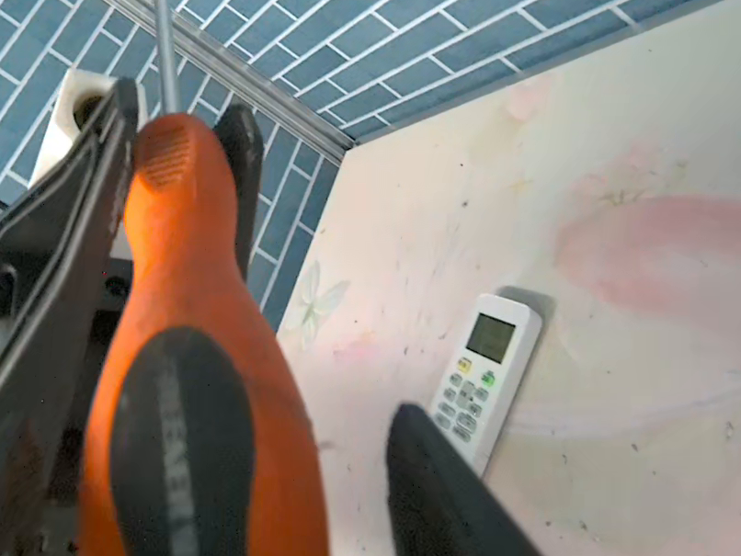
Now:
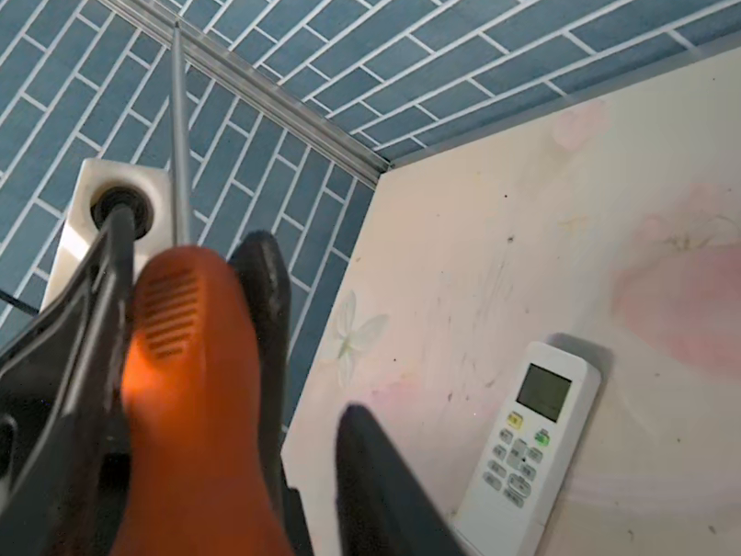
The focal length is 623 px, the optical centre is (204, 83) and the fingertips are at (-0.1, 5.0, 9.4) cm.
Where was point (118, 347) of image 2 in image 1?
[123, 182]
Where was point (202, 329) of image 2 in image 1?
[193, 167]
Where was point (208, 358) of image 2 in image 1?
[198, 188]
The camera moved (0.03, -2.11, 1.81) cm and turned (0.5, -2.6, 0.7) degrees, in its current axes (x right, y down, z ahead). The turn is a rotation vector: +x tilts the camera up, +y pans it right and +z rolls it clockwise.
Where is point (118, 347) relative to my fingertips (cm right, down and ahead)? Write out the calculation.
Match in image 1: (123, 182)
Lens distortion: small
Without the rotation = (123, 182) rotated by (-0.5, 2.6, -0.7) degrees = (153, 188)
Parallax in y = 188 - 347 = -159 px
Pixels from centre = 188 - 83 = 105 px
Depth = (focal length × move down - pixels from centre × move ahead) / parallax = (623 × (-2.11) - 105 × 1.81) / (-159) = (-1314.53 - 190.05) / (-159) = -1504.58 / (-159) = 9.5 cm
Right of the camera ≈ -1.3 cm
Down from the camera ≈ 3.7 cm
From the fingertips = (right, down, depth) - fingertips = (-1.3, 3.7, 9.5) - (-0.1, 5.0, 9.4) = (-1.2, -1.3, 0.1) cm
Is that point where the fingertips would close? maybe
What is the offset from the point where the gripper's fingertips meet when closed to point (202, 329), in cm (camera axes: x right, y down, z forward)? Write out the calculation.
Match in image 1: (193, 167)
Lens distortion: small
Without the rotation = (193, 167) rotated by (-0.5, 2.6, -0.7) degrees = (222, 173)
Parallax in y = 173 - 329 = -156 px
Pixels from centre = 173 - 83 = 90 px
Depth = (focal length × move down - pixels from centre × move ahead) / parallax = (623 × (-2.11) - 90 × 1.81) / (-156) = (-1314.53 - 162.9) / (-156) = -1477.43 / (-156) = 9.5 cm
Right of the camera ≈ 0.0 cm
Down from the camera ≈ 3.5 cm
From the fingertips = (right, down, depth) - fingertips = (0.0, 3.5, 9.5) - (-0.1, 5.0, 9.4) = (0.1, -1.5, 0.1) cm
Is that point where the fingertips would close? maybe
